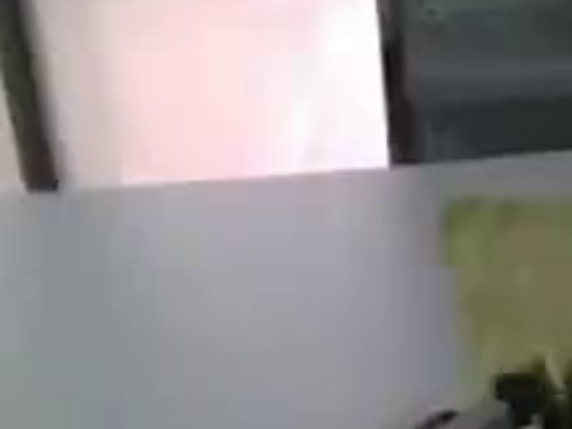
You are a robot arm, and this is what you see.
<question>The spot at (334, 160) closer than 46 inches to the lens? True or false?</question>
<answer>false</answer>
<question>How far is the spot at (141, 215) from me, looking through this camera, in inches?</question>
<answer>21.0 inches from the camera.</answer>
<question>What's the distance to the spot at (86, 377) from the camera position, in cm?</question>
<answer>Around 36.9 centimetres.</answer>
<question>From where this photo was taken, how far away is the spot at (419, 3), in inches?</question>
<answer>It's about 55.0 inches away.</answer>
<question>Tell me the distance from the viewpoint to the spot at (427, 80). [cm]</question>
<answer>About 107.3 centimetres from the camera.</answer>
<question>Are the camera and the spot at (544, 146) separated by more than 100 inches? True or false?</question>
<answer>false</answer>
